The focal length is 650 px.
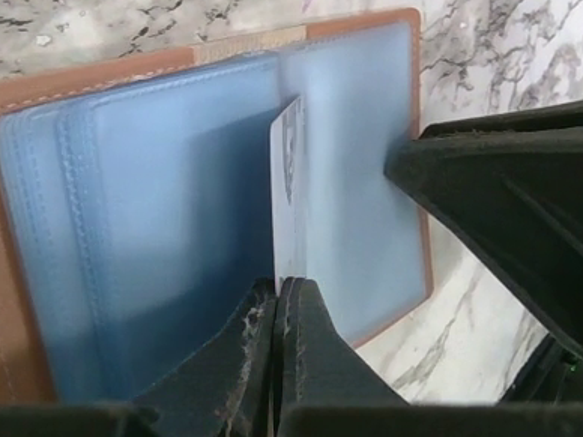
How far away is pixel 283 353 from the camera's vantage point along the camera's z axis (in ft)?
0.32

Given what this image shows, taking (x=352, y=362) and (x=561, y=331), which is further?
(x=561, y=331)

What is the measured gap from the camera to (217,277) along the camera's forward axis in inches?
6.07

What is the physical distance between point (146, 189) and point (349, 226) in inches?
2.98

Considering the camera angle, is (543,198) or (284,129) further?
(543,198)

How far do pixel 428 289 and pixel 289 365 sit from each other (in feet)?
0.49

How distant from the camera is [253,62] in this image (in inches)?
6.03

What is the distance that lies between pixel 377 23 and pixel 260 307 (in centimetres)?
10.7

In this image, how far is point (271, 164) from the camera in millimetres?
153

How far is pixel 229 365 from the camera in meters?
0.09

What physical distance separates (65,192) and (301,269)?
73 millimetres

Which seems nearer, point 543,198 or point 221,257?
point 221,257

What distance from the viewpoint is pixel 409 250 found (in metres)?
0.22

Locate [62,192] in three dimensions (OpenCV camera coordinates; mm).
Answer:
(-42, -5, 122)

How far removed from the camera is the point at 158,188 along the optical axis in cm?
13.8

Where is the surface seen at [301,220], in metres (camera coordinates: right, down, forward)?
(0.003, 0.000, 0.175)

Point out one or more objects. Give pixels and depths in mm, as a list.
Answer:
- credit card (286, 195): 161 mm

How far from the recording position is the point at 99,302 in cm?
13.2
